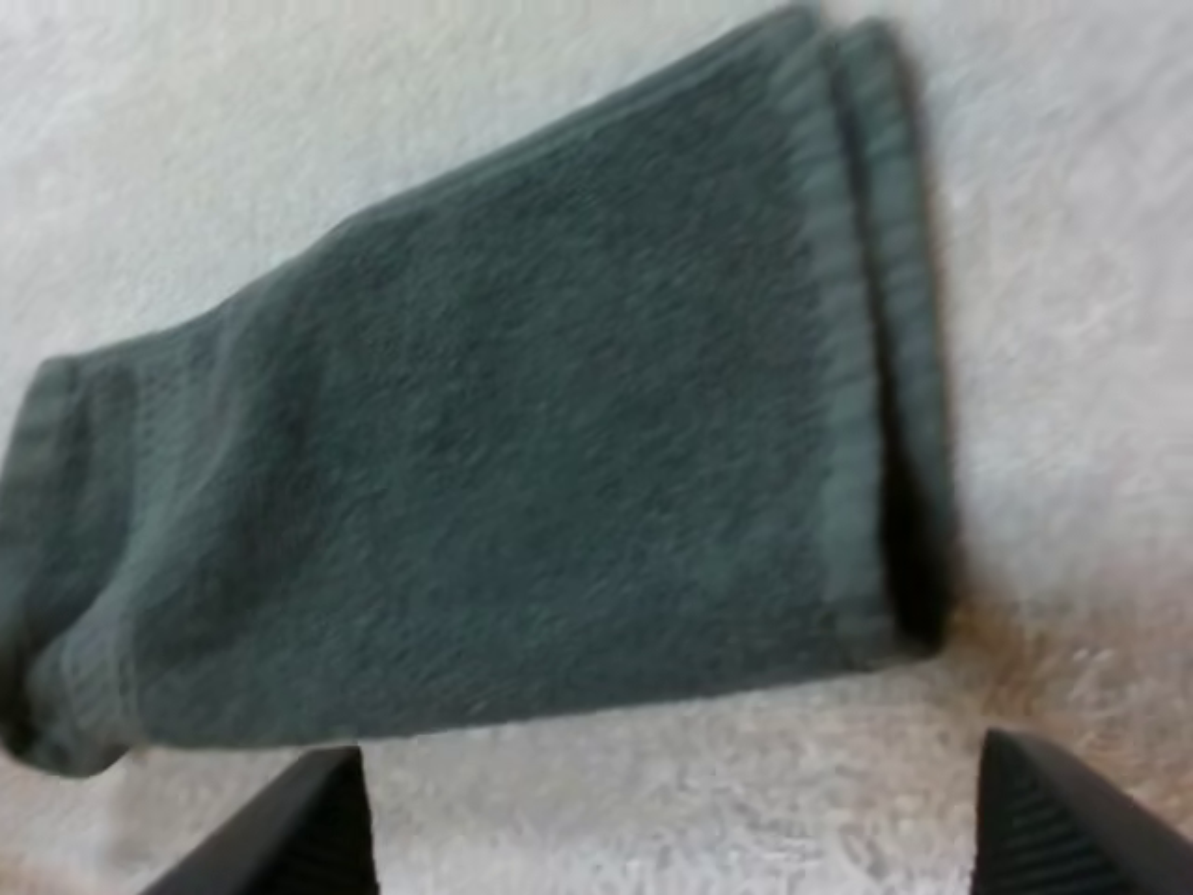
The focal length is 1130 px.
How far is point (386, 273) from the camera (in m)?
0.307
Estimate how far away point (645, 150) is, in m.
0.264
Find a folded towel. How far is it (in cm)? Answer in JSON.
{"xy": [485, 483], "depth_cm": 27.9}
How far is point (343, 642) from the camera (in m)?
0.294
